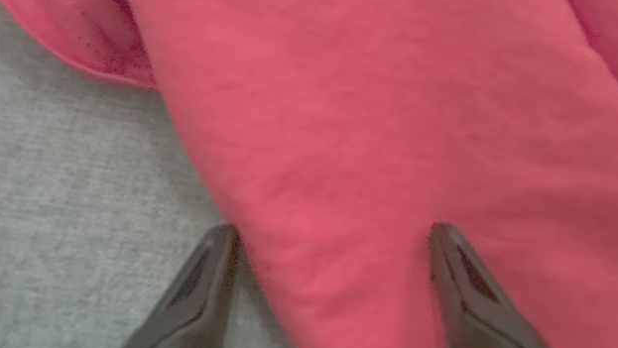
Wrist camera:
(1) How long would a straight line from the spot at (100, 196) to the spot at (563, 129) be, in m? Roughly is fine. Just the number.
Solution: 0.11
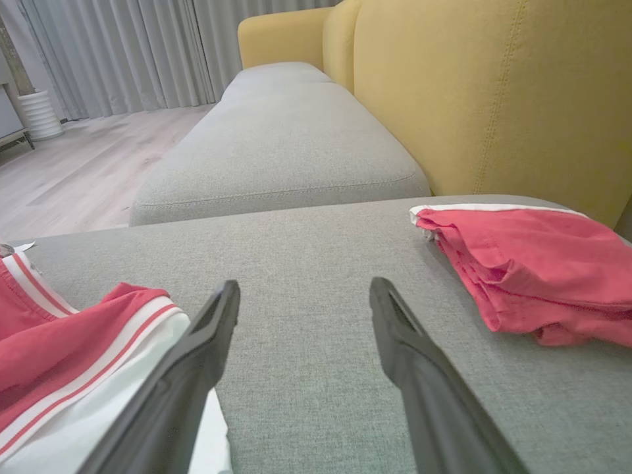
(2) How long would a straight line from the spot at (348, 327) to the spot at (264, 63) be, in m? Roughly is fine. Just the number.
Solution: 2.79
